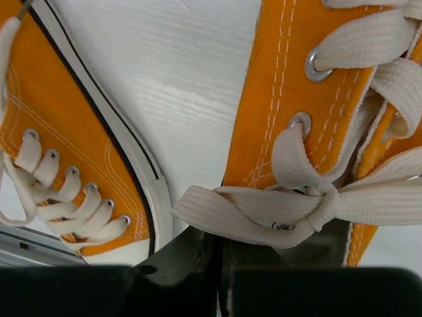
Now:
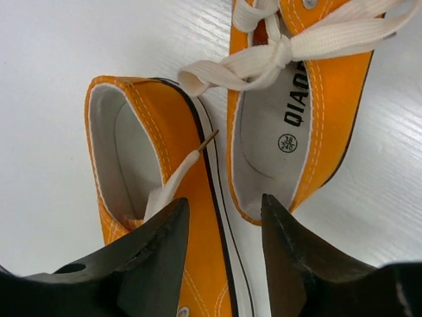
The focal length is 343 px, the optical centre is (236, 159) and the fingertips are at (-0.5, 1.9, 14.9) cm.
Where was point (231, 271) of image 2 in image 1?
[108, 125]
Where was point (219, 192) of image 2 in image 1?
[71, 52]
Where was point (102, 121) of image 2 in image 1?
out of view
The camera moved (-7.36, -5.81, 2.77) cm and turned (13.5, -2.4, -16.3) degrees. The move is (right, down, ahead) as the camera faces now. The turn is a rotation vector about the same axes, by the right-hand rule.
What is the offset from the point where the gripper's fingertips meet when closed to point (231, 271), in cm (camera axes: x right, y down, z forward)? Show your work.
Match in image 1: (108, 125)
Lens distortion: small
Corrected for the turn = (108, 125) rotated by (-13.5, 2.4, 16.3) degrees = (128, 173)
Shift in x = 128 - 231 = -103 px
Pixels from centre = 128 - 236 = -108 px
Depth = (focal length * move right - pixels from centre * move ahead) / shift = (343 * (-7.36) - (-108) * 2.77) / (-103) = (-2524.48 - (-299.16)) / (-103) = -2225.32 / (-103) = 21.6 cm
Right of the camera = (x - centre x) * depth / focal length = (231 - 236) * 21.6 / 343 = -0.3 cm
Down from the camera = (y - centre y) * depth / focal length = (271 - 159) * 21.6 / 343 = 7.1 cm
Offset = (right, down, depth) - fingertips = (-0.3, 7.1, 21.6) - (-0.5, 1.9, 14.9) = (0.2, 5.2, 6.7) cm
Would closing now pinch that exact spot? no
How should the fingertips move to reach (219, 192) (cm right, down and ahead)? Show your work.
Match in image 1: (71, 52)
Lens distortion: small
Corrected for the turn = (71, 52) rotated by (-13.5, 2.4, 16.3) degrees = (120, 100)
Shift in x = 120 - 219 = -99 px
Pixels from centre = 120 - 236 = -116 px
Depth = (focal length * move right - pixels from centre * move ahead) / shift = (343 * (-7.36) - (-116) * 2.77) / (-99) = (-2524.48 - (-321.32)) / (-99) = -2203.16 / (-99) = 22.3 cm
Right of the camera = (x - centre x) * depth / focal length = (219 - 236) * 22.3 / 343 = -1.1 cm
Down from the camera = (y - centre y) * depth / focal length = (192 - 159) * 22.3 / 343 = 2.1 cm
Offset = (right, down, depth) - fingertips = (-1.1, 2.1, 22.3) - (-0.5, 1.9, 14.9) = (-0.6, 0.2, 7.4) cm
Would closing now pinch that exact spot? no
